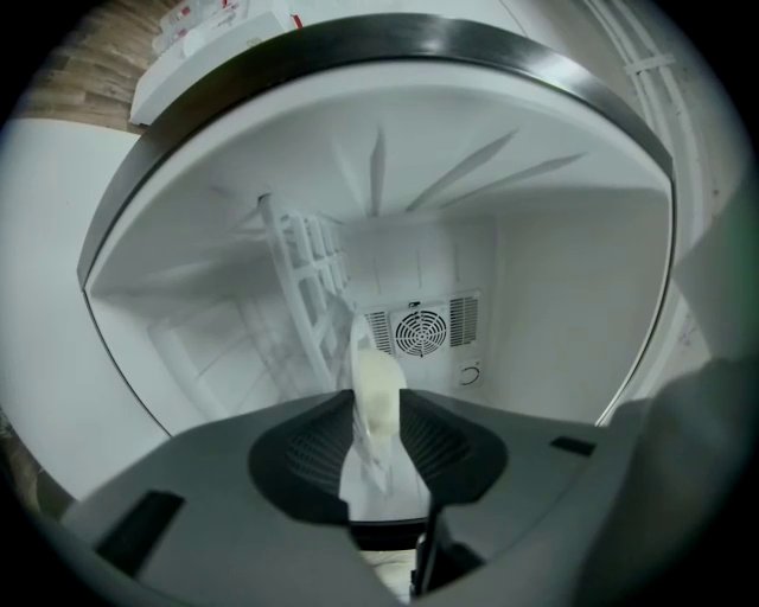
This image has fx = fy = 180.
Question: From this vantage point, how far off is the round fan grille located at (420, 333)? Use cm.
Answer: That's 26.2 centimetres.

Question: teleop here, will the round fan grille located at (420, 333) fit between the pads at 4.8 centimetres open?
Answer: no

